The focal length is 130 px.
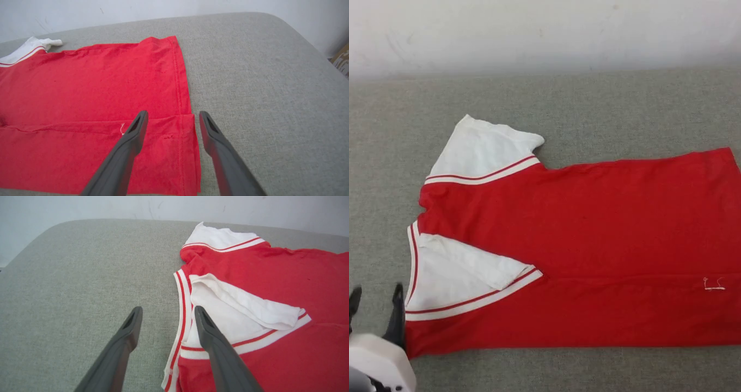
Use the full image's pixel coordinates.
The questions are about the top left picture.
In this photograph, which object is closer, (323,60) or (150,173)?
(150,173)

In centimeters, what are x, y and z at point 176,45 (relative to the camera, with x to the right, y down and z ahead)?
(0.5, -9.9, 25.6)

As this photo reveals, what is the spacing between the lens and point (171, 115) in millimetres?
169

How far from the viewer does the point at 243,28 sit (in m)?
0.300

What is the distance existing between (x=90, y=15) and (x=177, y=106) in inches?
21.25

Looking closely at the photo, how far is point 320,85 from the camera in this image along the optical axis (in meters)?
0.197

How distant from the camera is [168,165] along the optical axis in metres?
0.143

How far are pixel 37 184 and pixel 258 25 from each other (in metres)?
0.470

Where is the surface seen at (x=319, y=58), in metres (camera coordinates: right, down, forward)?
(0.267, -0.072, 0.232)

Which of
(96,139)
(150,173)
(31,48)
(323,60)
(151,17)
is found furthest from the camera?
(151,17)

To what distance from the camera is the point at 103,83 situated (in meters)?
0.213

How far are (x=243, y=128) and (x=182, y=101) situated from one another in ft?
0.272

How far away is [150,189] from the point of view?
135mm

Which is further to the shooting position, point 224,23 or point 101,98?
point 224,23

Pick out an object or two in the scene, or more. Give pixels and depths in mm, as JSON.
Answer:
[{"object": "garment", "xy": [95, 81], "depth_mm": 216}]

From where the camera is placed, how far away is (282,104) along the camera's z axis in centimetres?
18.0

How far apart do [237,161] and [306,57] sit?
28.9 centimetres

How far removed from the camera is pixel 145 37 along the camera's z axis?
29.5cm
